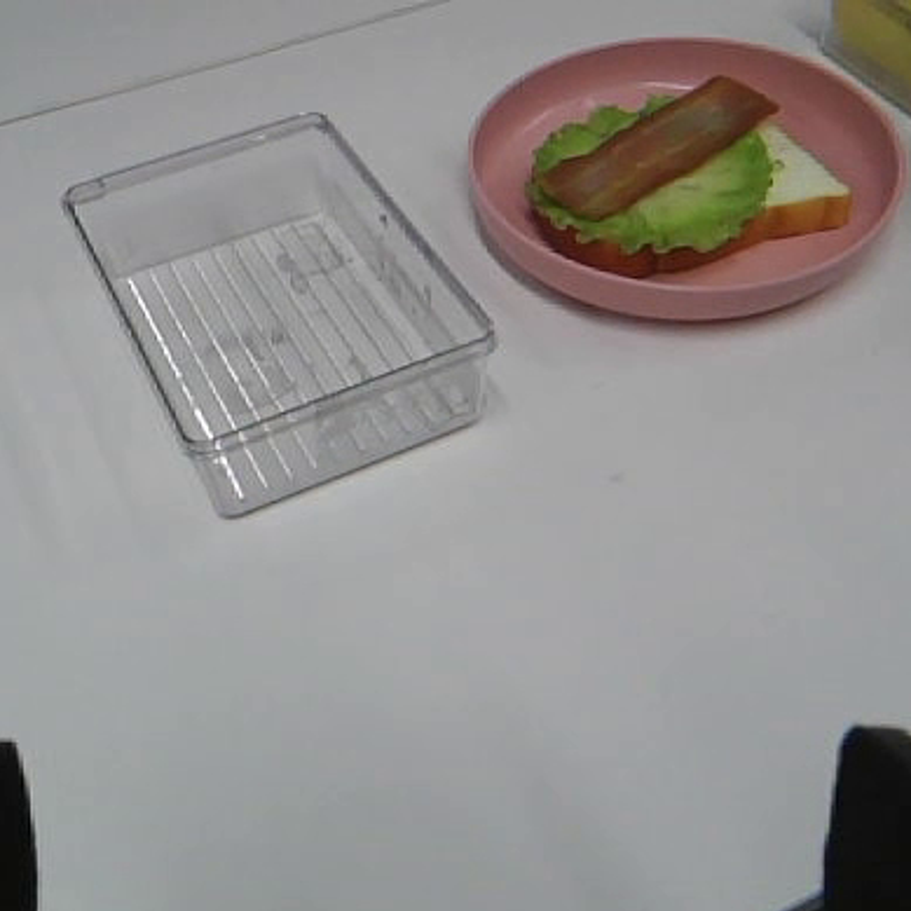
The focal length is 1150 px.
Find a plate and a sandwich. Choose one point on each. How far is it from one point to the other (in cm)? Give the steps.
Plate: pixel (830, 115), depth ≈ 59.3 cm
Sandwich: pixel (668, 186), depth ≈ 54.9 cm
Gap in the image plane ≈ 10.2 cm
Depth gap = 59.3 − 54.9 = 4.4 cm
Straight-line distance = √(gap in the image plane² + depth gap²) = √(10.2² + 4.4²) = 11.1 cm
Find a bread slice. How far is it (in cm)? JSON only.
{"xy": [809, 200], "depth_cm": 54.6}
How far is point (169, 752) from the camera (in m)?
0.401
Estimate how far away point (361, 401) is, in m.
0.451
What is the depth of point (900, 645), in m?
0.416
